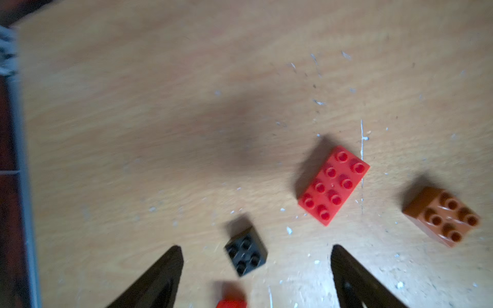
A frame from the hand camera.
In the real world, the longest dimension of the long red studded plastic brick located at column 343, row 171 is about 62 millimeters.
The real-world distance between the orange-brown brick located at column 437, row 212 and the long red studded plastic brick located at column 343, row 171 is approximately 78 millimeters.
